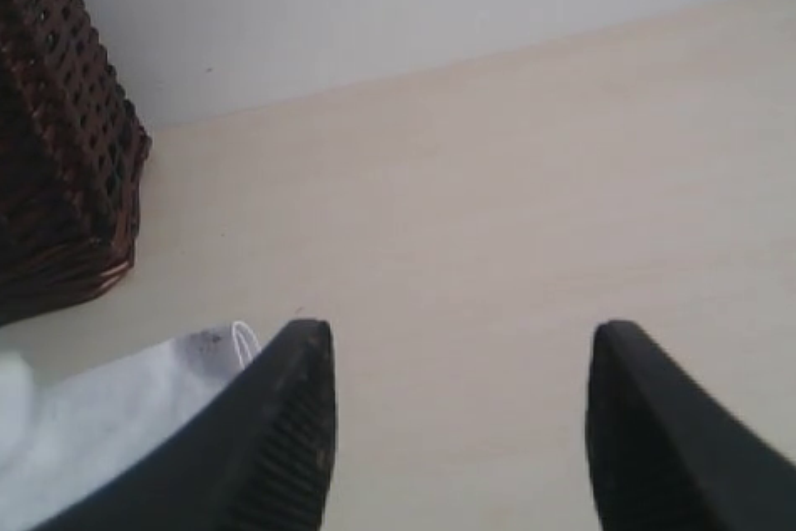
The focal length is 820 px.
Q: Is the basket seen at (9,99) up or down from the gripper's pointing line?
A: down
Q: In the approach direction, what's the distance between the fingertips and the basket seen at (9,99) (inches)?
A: 13.5
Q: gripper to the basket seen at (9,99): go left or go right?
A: left
